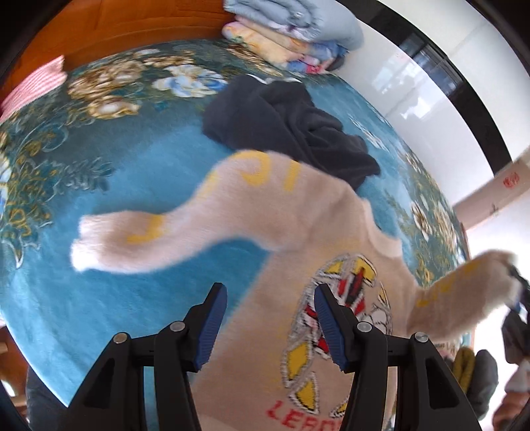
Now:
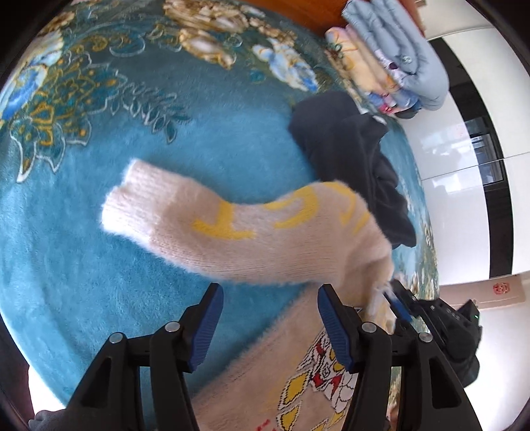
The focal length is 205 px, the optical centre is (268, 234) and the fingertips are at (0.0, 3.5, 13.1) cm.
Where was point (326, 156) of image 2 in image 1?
[241, 137]
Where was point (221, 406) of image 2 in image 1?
[209, 394]
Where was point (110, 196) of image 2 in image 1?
[73, 246]
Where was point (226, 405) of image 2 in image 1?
[216, 392]
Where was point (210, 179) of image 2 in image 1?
[140, 204]
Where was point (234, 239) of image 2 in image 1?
[159, 238]
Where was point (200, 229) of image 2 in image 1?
[134, 241]
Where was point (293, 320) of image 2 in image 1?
[261, 292]
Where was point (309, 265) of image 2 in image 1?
[243, 233]
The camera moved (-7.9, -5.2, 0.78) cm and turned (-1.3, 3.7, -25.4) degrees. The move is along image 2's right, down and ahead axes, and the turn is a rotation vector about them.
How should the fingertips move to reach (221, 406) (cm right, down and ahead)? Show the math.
In image 1: (209, 394)
Lens distortion: too large to triangulate
Depth ~ 14.4 cm
Right of the camera ~ -4.7 cm
Down from the camera ~ 17.0 cm
From the fingertips = (right, down, depth) - fingertips = (-4.7, 17.0, 14.4) - (0.0, 3.5, 13.1) = (-4.7, 13.5, 1.3) cm
Would closing now pinch that exact spot? no
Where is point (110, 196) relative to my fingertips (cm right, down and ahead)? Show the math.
In image 1: (73, 246)
Lens distortion: too large to triangulate
Depth ~ 11.7 cm
Right of the camera ~ -11.8 cm
Down from the camera ~ -2.8 cm
From the fingertips = (right, down, depth) - fingertips = (-11.8, -2.8, 11.7) - (0.0, 3.5, 13.1) = (-11.8, -6.3, -1.4) cm
Would closing now pinch that exact spot? no
